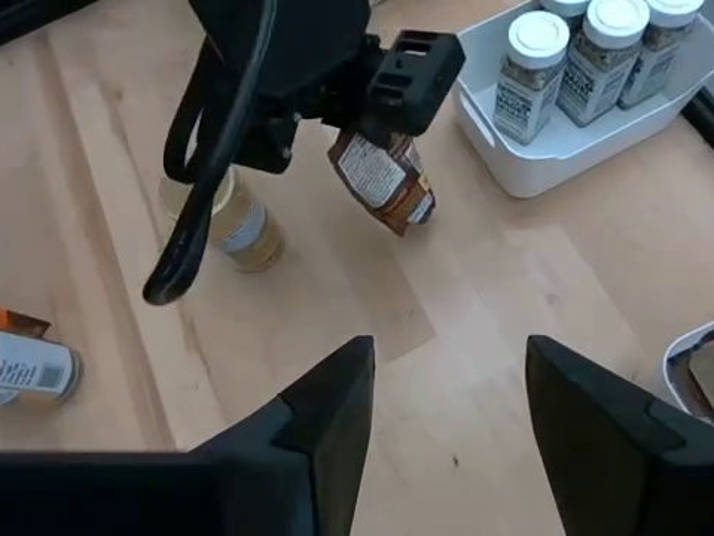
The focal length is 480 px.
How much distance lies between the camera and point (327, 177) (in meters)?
0.470

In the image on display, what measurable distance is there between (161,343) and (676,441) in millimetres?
446

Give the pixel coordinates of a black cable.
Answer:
(201, 164)

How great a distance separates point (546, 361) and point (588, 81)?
0.376 meters

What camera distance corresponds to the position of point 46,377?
41.2 centimetres

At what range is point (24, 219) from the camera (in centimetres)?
52.3

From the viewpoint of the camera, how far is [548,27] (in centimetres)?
34.6

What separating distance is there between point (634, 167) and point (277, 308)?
1.130 ft

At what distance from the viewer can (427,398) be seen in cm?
38.3

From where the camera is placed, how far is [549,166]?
1.188ft

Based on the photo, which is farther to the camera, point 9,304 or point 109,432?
point 9,304

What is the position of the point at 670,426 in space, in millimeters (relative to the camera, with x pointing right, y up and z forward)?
(42, -21, 60)

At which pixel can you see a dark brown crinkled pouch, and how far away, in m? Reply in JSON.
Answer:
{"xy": [381, 179], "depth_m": 0.350}

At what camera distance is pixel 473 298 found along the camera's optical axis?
40.2cm

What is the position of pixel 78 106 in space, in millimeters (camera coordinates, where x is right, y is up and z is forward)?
(-306, 179, 563)

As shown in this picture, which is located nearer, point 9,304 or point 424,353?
point 424,353

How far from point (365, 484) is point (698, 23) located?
1.460ft

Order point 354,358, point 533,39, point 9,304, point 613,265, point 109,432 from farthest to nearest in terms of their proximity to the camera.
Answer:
1. point 9,304
2. point 109,432
3. point 613,265
4. point 533,39
5. point 354,358

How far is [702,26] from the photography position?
0.350m
